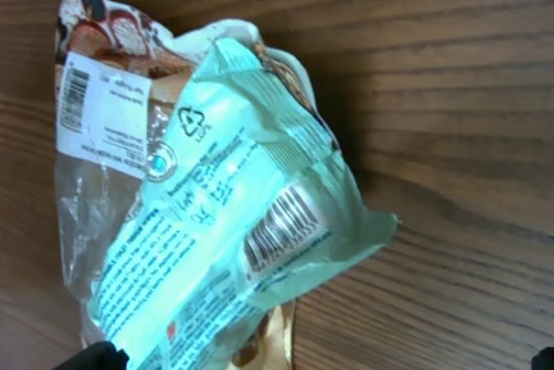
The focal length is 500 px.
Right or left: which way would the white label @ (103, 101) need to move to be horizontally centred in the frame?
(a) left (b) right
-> (b)
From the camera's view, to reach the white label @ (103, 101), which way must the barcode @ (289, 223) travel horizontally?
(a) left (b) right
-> (a)
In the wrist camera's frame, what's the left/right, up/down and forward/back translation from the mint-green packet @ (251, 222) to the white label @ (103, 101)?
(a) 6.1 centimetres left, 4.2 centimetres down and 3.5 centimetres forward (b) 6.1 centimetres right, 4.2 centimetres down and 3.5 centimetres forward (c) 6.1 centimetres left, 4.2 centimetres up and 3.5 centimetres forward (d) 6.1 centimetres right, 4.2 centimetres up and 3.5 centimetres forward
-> (c)
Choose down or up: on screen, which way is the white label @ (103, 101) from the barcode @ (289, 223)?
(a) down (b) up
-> (b)
